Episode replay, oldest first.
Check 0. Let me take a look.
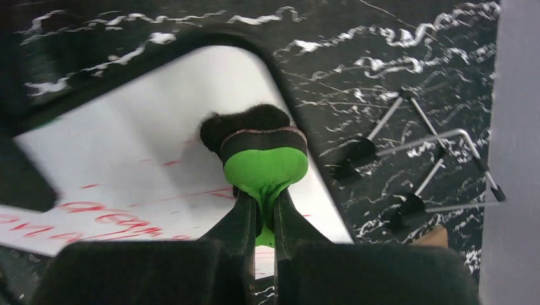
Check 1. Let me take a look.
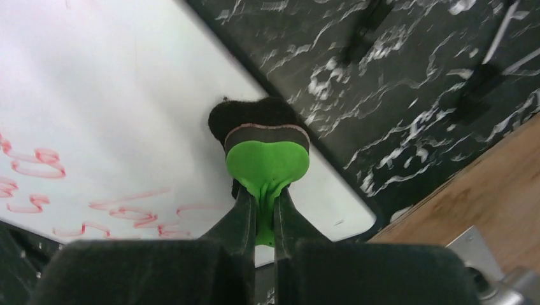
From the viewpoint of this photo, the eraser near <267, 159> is 114 mm away.
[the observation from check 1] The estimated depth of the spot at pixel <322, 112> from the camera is 305 mm.
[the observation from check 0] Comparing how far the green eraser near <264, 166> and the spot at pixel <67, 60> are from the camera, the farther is the spot at pixel <67, 60>.
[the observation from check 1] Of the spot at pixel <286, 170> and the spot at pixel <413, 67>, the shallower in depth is the spot at pixel <286, 170>.
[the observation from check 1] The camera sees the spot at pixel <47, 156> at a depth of 133 mm.
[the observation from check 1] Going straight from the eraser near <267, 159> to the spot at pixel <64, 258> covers 84 mm.
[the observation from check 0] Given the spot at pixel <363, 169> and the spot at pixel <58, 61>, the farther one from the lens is the spot at pixel <363, 169>.
